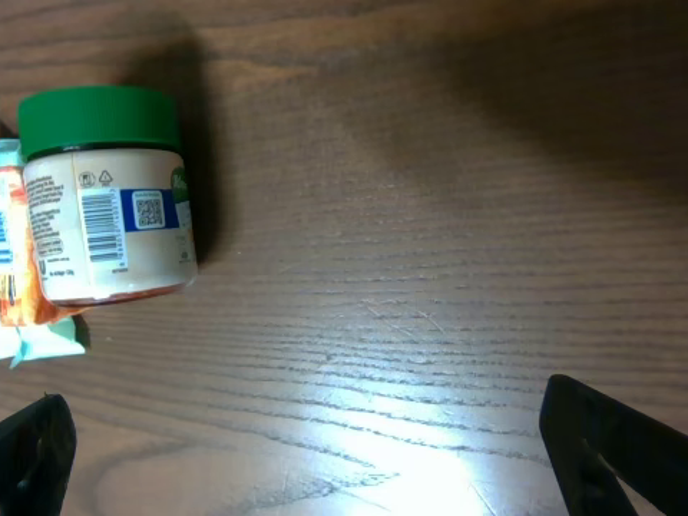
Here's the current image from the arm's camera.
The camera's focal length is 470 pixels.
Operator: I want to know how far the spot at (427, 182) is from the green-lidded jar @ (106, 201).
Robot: 128 millimetres
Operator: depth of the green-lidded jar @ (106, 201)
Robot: 171 millimetres
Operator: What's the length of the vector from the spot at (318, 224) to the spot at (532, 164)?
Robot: 89 millimetres
